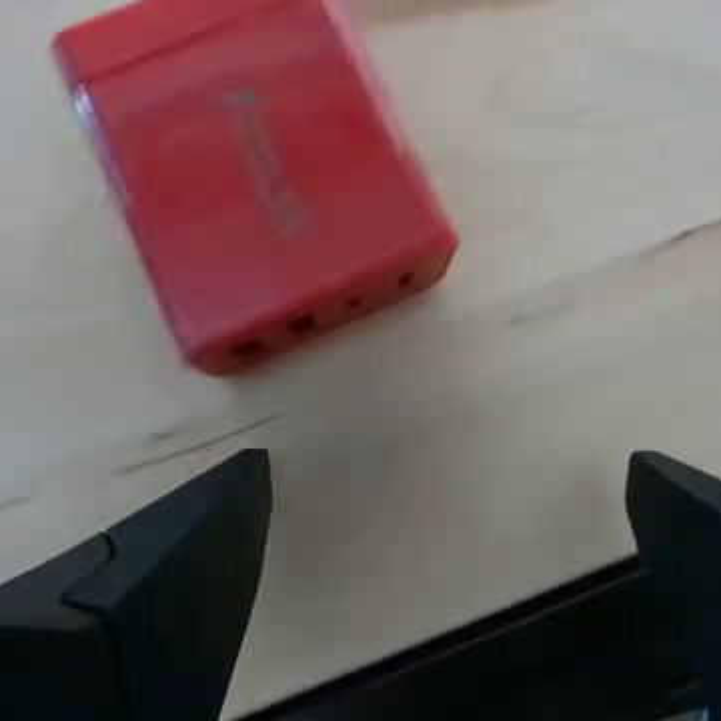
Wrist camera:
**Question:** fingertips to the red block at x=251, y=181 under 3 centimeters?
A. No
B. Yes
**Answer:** A

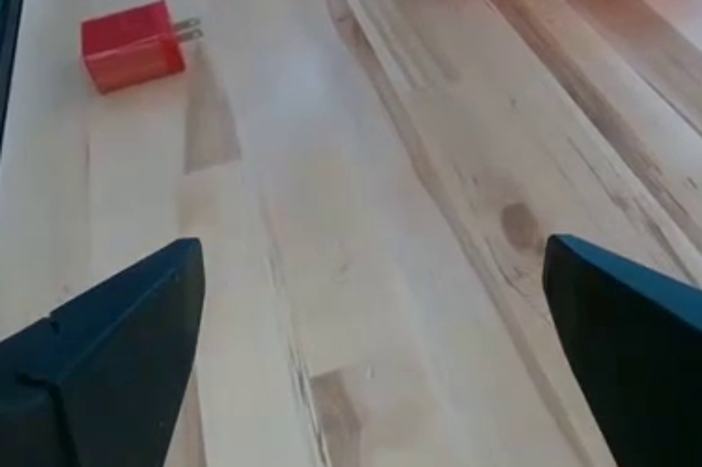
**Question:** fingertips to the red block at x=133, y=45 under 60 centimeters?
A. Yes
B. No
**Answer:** A

